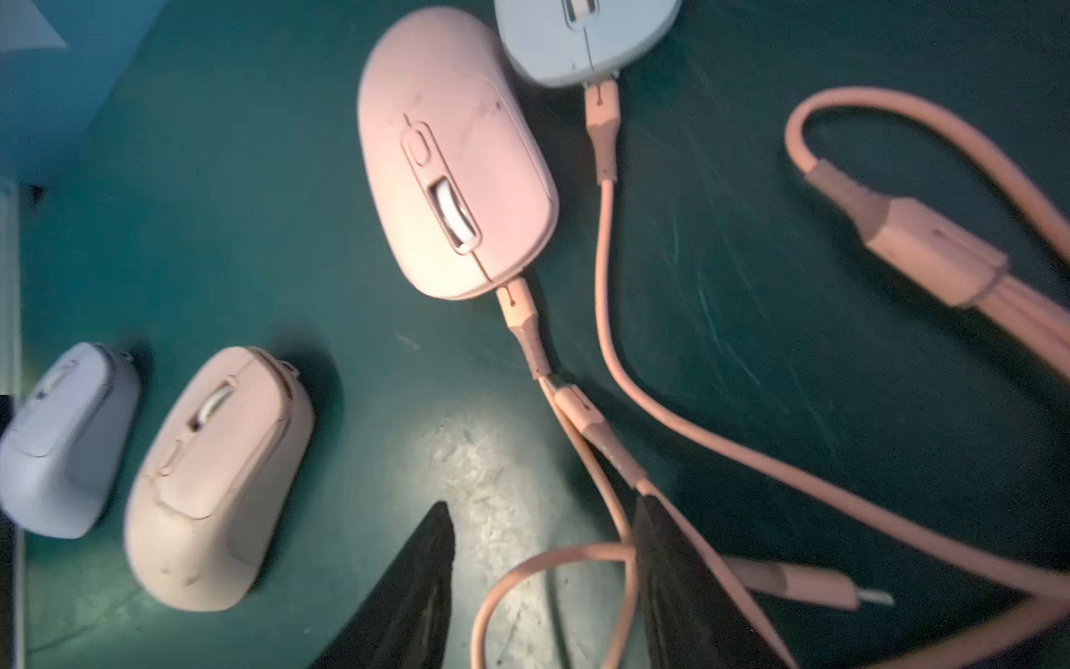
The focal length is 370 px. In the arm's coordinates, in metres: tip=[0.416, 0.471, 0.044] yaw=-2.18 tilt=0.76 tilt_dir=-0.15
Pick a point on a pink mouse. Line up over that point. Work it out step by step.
Pink mouse: at (457, 156)
Where the gripper would land: (567, 504)
Offset right in the image ≈ -0.022 m
Offset up in the image ≈ 0.096 m
Image right, in the arm's axes = (cos(yaw), sin(yaw)) = (cos(-2.18), sin(-2.18)) = (-0.572, -0.820)
Image up, in the arm's axes = (-sin(yaw), cos(yaw)) = (0.820, -0.572)
Move = offset right · image right + offset up · image up = -0.022 · (-0.572, -0.820) + 0.096 · (0.820, -0.572) = (0.091, -0.037) m
Target = tip + move = (0.416, 0.471) + (0.091, -0.037) = (0.507, 0.434) m
Length of the move = √(0.091² + (-0.037)²) = 0.098 m
Lined up already (within 0.02 m)? 0.098 ≥ 0.02, so no
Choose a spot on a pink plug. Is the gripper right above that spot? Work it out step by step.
Pink plug: at (603, 121)
Where the gripper would land: (567, 504)
Offset right in the image ≈ 0.018 m
Offset up in the image ≈ 0.111 m
Image right, in the arm's axes = (cos(yaw), sin(yaw)) = (cos(-2.18), sin(-2.18)) = (-0.572, -0.820)
Image up, in the arm's axes = (-sin(yaw), cos(yaw)) = (0.820, -0.572)
Move = offset right · image right + offset up · image up = 0.018 · (-0.572, -0.820) + 0.111 · (0.820, -0.572) = (0.081, -0.078) m
Target = tip + move = (0.416, 0.471) + (0.081, -0.078) = (0.497, 0.393) m
Length of the move = √(0.081² + (-0.078)²) = 0.112 m
Lined up (within 0.02 m)? 0.112 ≥ 0.02, so no
